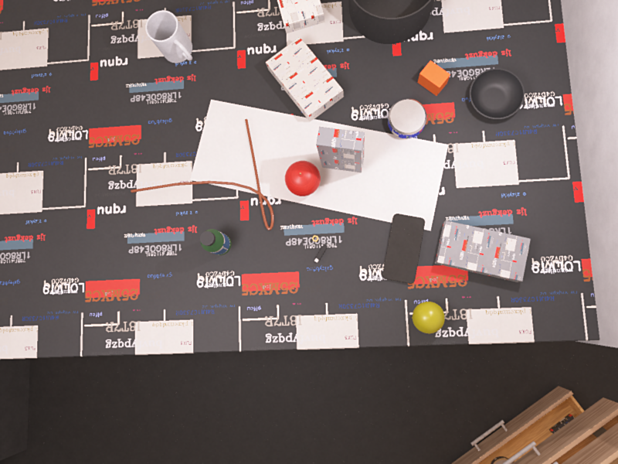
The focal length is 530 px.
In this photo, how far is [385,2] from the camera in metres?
1.258

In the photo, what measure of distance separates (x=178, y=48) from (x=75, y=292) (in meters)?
0.616

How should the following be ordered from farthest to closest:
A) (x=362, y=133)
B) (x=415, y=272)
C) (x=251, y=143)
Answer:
(x=251, y=143), (x=415, y=272), (x=362, y=133)

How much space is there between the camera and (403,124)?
1.180 metres

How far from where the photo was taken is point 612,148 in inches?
39.84

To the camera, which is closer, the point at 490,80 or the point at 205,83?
the point at 490,80

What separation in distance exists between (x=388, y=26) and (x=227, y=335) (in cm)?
76.9

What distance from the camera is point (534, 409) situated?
6.004 ft

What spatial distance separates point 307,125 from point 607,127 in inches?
24.38

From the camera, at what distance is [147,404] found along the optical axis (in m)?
2.030

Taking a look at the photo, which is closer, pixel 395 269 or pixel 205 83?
pixel 395 269

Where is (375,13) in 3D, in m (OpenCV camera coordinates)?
(0.156, -0.516, 1.256)

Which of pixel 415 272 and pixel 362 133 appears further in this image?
pixel 415 272

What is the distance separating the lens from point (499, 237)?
3.679 feet

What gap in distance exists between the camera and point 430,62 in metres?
1.181

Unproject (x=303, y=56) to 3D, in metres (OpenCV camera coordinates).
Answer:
(-0.012, -0.404, 1.219)

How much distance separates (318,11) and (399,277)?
0.639 m

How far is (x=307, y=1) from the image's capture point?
4.067 ft

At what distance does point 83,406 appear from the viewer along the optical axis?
2053mm

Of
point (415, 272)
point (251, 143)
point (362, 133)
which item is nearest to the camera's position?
point (362, 133)

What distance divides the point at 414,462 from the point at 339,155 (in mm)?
1312

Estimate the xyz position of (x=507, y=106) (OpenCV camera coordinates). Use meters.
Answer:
(0.445, -0.282, 1.192)

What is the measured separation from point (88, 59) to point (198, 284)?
2.071ft
